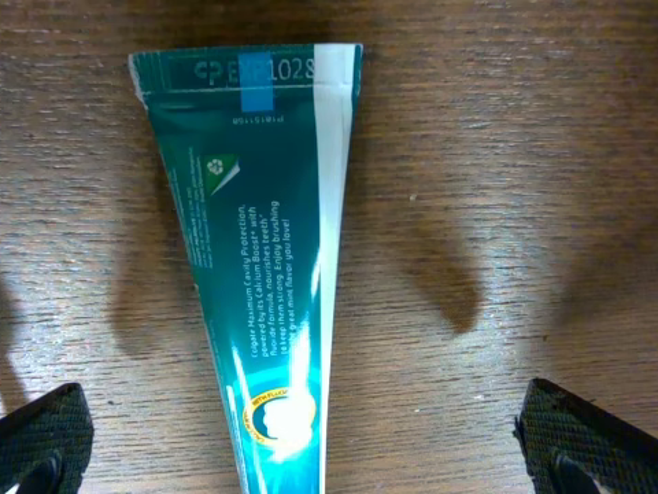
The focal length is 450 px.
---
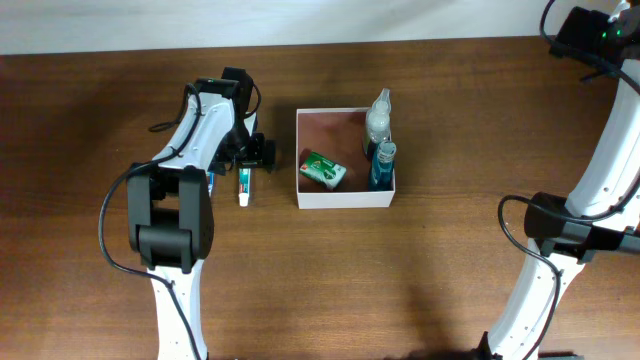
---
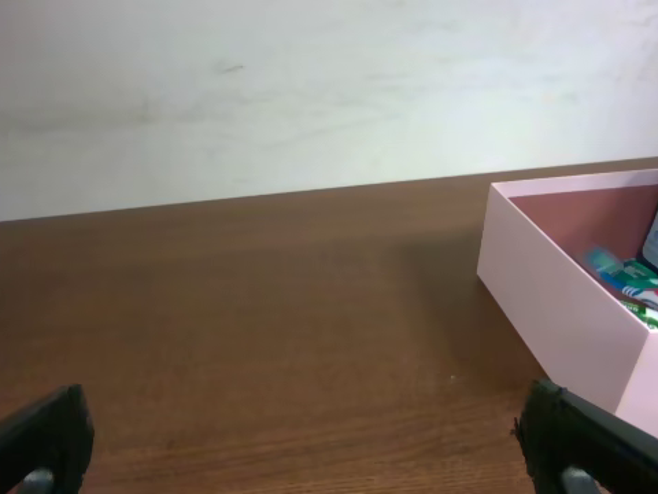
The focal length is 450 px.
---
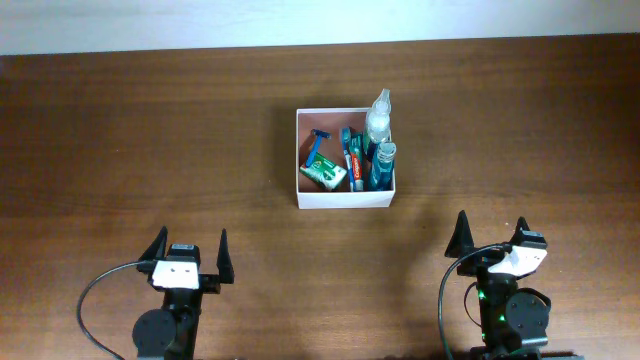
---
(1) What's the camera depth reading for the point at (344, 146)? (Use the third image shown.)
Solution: Around 60.8 cm.
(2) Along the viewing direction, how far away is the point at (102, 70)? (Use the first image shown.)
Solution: It's 7.3 cm away.
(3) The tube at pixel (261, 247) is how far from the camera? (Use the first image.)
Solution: About 7.6 cm.
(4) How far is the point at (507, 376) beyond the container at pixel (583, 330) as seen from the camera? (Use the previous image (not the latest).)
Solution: The gap is 5.0 cm.
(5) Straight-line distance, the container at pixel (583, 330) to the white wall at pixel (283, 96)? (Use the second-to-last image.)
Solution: It comes to 43.5 cm.
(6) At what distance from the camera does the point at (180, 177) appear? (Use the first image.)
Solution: It's 7.1 cm away.
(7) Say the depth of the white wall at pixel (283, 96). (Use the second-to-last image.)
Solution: It's roughly 56.6 cm from the lens.
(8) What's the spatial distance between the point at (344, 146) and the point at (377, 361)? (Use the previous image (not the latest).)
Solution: I'd say 34.8 cm.
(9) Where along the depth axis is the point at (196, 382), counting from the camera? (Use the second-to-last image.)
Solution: Roughly 33.1 cm from the viewpoint.
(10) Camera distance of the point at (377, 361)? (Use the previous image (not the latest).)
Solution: Approximately 34.3 cm.
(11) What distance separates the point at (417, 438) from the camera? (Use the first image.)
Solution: Estimated at 12.7 cm.
